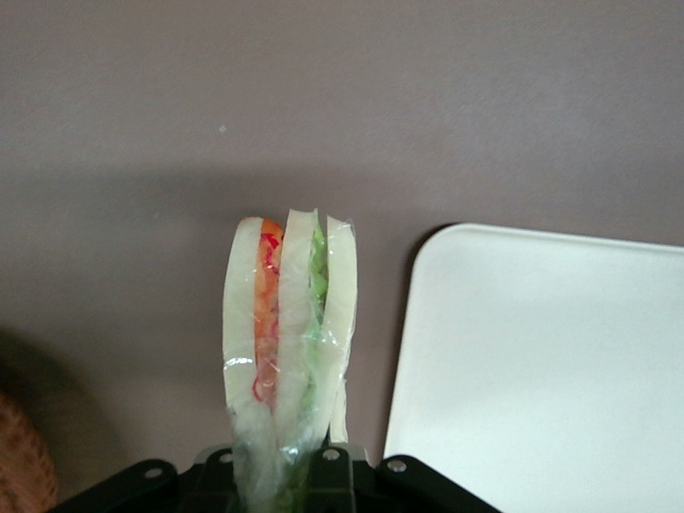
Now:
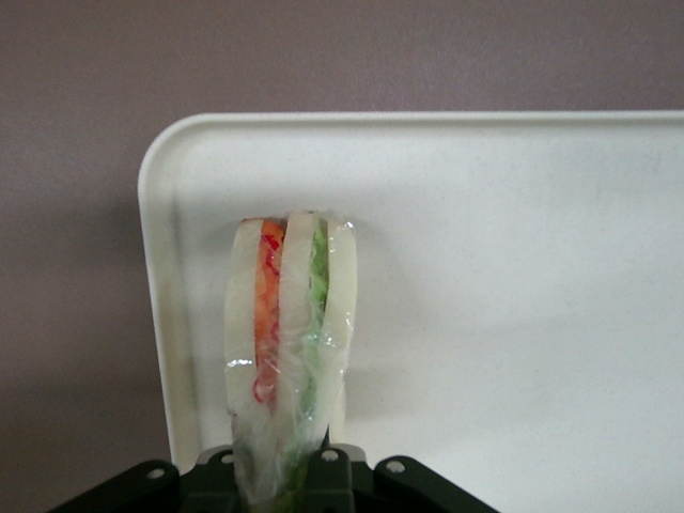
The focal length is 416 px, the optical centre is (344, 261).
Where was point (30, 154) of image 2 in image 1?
hidden
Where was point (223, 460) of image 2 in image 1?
on the gripper
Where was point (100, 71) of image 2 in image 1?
[395, 178]
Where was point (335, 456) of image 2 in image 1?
on the gripper
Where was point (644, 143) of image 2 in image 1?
out of view
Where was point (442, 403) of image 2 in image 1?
[574, 423]
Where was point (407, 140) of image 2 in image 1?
[591, 247]
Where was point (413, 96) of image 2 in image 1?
[600, 219]
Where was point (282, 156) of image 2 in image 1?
[505, 248]
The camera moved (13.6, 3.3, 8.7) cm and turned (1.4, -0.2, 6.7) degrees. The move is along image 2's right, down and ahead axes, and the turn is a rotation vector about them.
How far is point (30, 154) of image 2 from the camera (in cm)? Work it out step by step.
In image 1: hidden, so can't triangulate
Depth ≈ 19.0 cm
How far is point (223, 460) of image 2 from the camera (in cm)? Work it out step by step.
In image 1: it moves with the camera, so can't triangulate
Depth ≈ 11.2 cm
